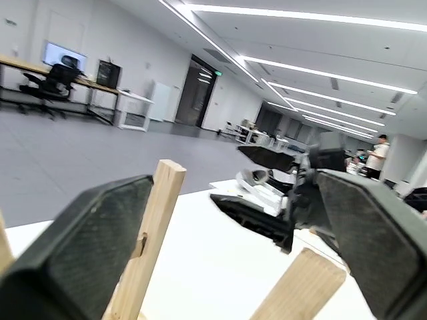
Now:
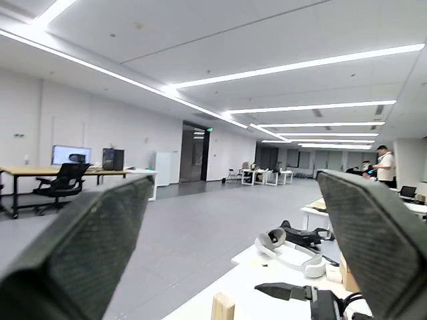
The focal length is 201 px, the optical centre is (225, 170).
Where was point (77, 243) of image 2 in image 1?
on the gripper
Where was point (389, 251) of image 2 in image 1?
on the gripper
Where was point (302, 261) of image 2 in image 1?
[277, 200]
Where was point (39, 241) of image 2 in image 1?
on the gripper
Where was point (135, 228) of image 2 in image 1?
on the gripper
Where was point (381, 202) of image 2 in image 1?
on the gripper
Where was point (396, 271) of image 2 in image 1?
on the gripper
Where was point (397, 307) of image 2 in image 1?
on the gripper
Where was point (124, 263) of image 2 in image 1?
on the gripper
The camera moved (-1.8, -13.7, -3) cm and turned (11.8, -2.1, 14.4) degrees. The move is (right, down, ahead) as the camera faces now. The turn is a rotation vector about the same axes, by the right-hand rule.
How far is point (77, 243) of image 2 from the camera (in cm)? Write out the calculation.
In image 1: it moves with the camera, so can't triangulate
Estimated depth ≈ 5.1 cm
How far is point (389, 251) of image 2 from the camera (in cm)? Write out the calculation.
In image 1: it moves with the camera, so can't triangulate
Estimated depth ≈ 5.6 cm
